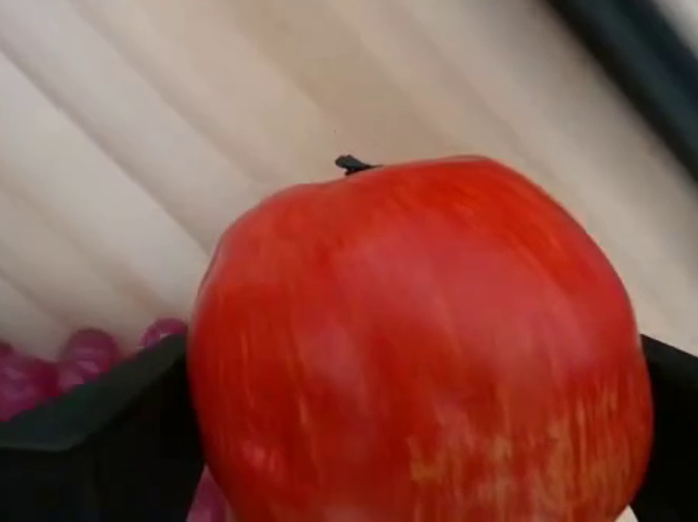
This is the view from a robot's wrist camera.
From the fingertips, the distance to the red apple located at (416, 342) comes to 1.6 inches.
